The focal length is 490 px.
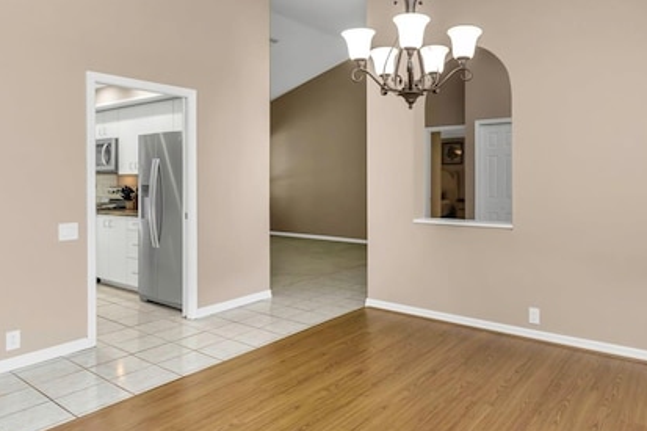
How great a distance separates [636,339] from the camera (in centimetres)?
361

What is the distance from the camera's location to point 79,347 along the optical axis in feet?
13.5

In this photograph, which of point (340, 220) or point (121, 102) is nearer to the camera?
point (121, 102)

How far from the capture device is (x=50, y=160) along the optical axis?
3.85 metres

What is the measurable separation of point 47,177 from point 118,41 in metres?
1.22

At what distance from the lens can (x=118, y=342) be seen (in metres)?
4.35

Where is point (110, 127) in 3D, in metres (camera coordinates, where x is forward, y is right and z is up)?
(6.33, -2.56, 1.09)

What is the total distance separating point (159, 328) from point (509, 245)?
321cm

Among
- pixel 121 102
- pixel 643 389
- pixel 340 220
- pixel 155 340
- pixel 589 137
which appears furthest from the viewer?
pixel 340 220

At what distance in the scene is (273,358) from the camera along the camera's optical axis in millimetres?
3904

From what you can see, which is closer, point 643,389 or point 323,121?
point 643,389

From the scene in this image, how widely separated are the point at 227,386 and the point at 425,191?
2.61m

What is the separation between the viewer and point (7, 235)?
12.1 feet

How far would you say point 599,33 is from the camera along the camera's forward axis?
3584mm

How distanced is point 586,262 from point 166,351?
3.41 m

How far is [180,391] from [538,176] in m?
3.14

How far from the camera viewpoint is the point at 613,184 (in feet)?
11.8

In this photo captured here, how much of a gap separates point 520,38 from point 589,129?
99 centimetres

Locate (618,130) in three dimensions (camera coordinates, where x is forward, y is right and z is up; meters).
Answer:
(3.55, 2.31, 0.66)

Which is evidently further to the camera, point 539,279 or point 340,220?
point 340,220

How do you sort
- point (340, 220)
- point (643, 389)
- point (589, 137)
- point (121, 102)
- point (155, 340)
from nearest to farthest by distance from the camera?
point (643, 389)
point (589, 137)
point (155, 340)
point (121, 102)
point (340, 220)

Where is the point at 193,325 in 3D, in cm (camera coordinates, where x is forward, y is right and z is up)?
(475, -115, -98)

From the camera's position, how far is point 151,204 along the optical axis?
5.24 meters
